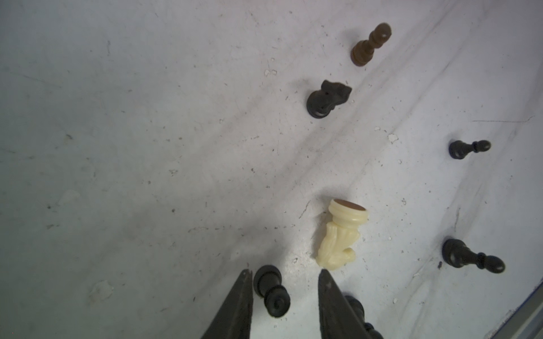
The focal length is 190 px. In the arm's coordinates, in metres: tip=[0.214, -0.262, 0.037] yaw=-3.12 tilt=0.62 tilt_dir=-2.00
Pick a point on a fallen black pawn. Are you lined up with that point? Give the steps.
Fallen black pawn: at (270, 290)
Spot straight below the gripper: (271, 263)
Error right in the image: about -0.004 m
Error up in the image: about -0.007 m
Image right, in the arm's axes = (cos(yaw), sin(yaw)) = (cos(-3.12), sin(-3.12)) = (-1.000, -0.022)
Image up, in the arm's axes = (-sin(yaw), cos(yaw)) = (0.022, -1.000)
Move = error right * image right + error up * image up = -0.004 * (-1.000, -0.022) + (-0.007) * (0.022, -1.000) = (0.004, 0.007) m
Goal = tip + move = (0.214, -0.262) + (0.004, 0.007) = (0.218, -0.255) m
Distance to move = sqrt(0.004^2 + 0.007^2) = 0.008 m
Lined up (within 0.02 m)? 0.008 < 0.02, so yes
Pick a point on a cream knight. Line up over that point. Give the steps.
Cream knight: at (341, 234)
Spot straight below the gripper: (271, 263)
Error right in the image: about 0.040 m
Error up in the image: about 0.016 m
Image right, in the arm's axes = (cos(yaw), sin(yaw)) = (cos(-3.12), sin(-3.12)) = (-1.000, -0.022)
Image up, in the arm's axes = (-sin(yaw), cos(yaw)) = (0.022, -1.000)
Move = error right * image right + error up * image up = 0.040 * (-1.000, -0.022) + 0.016 * (0.022, -1.000) = (-0.040, -0.017) m
Goal = tip + move = (0.214, -0.262) + (-0.040, -0.017) = (0.174, -0.279) m
Distance to move = sqrt((-0.040)^2 + (-0.017)^2) = 0.043 m
Lined up before the move (within 0.02 m)? 0.043 >= 0.02, so no
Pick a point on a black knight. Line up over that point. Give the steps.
Black knight: at (327, 99)
Spot straight below the gripper: (271, 263)
Error right in the image: about 0.031 m
Error up in the image: about 0.092 m
Image right, in the arm's axes = (cos(yaw), sin(yaw)) = (cos(-3.12), sin(-3.12)) = (-1.000, -0.022)
Image up, in the arm's axes = (-sin(yaw), cos(yaw)) = (0.022, -1.000)
Move = error right * image right + error up * image up = 0.031 * (-1.000, -0.022) + 0.092 * (0.022, -1.000) = (-0.029, -0.093) m
Goal = tip + move = (0.214, -0.262) + (-0.029, -0.093) = (0.185, -0.355) m
Distance to move = sqrt((-0.029)^2 + (-0.093)^2) = 0.097 m
Lined up before the move (within 0.02 m)? 0.097 >= 0.02, so no
